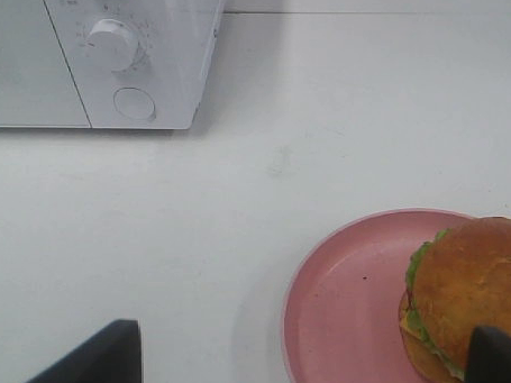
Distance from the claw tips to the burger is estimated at 20.2 cm.
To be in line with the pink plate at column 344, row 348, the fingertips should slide 2.8 cm to the right.
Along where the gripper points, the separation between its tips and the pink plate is 22.0 cm.
